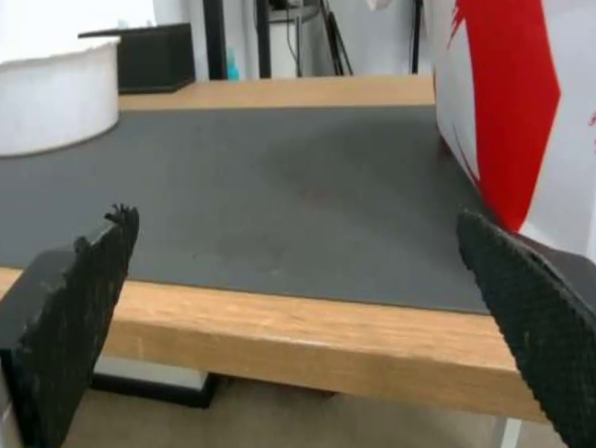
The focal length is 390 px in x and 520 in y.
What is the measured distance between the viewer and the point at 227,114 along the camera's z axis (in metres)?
0.589

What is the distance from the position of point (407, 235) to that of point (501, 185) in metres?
0.077

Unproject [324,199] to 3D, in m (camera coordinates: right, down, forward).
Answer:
(0.023, -0.016, 0.346)

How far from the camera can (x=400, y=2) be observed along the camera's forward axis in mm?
2822

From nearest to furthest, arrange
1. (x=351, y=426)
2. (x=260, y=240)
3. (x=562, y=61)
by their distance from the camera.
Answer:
(x=562, y=61)
(x=260, y=240)
(x=351, y=426)

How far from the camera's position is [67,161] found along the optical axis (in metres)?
0.457

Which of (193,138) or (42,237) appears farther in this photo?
(193,138)

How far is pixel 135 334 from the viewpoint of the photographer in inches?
9.72

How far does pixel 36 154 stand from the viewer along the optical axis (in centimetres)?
48.1

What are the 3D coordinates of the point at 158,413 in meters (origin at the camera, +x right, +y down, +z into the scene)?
(-0.434, 0.441, 1.169)

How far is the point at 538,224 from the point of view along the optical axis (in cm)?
22.2

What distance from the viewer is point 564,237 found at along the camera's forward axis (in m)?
0.211

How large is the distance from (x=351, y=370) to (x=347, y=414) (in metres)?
0.993

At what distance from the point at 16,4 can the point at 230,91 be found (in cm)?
61.0

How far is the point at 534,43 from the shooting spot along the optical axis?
198mm

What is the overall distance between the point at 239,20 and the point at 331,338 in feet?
4.932

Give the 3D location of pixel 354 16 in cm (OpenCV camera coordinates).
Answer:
(42.1, -117.2, 292.2)

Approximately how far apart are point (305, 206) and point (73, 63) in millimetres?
339

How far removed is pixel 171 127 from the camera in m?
0.550

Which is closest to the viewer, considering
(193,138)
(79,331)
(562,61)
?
(79,331)

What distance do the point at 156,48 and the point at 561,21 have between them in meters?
0.709
